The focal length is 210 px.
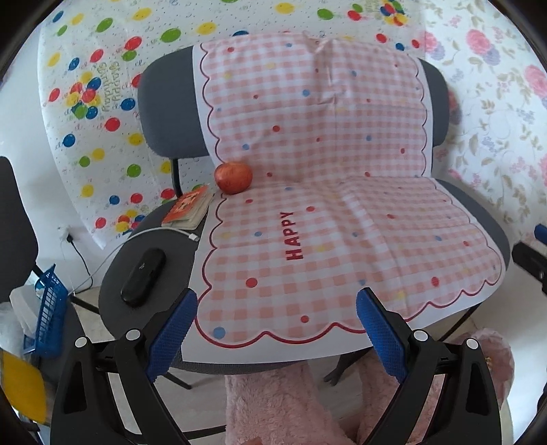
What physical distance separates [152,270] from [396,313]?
294mm

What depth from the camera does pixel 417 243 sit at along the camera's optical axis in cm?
28.6

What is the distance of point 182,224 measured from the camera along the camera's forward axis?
353 mm

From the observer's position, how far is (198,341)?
0.682 ft

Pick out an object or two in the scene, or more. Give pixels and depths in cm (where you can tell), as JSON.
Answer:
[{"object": "small book", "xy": [188, 211], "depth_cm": 35.7}, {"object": "white cable", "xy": [194, 237]}, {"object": "pink checked cloth", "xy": [342, 192], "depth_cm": 41.3}, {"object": "grey chair", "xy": [164, 113], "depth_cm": 35.9}, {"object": "black case", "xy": [144, 276], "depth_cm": 24.9}]

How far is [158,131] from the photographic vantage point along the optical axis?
37.8cm

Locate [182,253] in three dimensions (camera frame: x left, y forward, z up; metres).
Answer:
(0.147, 0.311, -0.032)

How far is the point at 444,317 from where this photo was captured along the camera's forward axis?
21.8cm

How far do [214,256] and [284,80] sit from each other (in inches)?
13.96

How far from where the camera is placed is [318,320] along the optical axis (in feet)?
0.711

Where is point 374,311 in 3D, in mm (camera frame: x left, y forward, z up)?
(-48, 89, -38)

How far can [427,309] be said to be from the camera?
0.728 feet

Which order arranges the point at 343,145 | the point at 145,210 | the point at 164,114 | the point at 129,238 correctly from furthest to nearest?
the point at 145,210, the point at 343,145, the point at 164,114, the point at 129,238

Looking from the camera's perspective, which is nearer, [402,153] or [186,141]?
[186,141]

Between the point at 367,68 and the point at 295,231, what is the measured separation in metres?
0.412

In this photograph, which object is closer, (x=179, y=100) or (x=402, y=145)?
(x=179, y=100)

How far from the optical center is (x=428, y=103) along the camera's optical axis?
368 mm

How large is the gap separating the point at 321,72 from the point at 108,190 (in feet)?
2.294
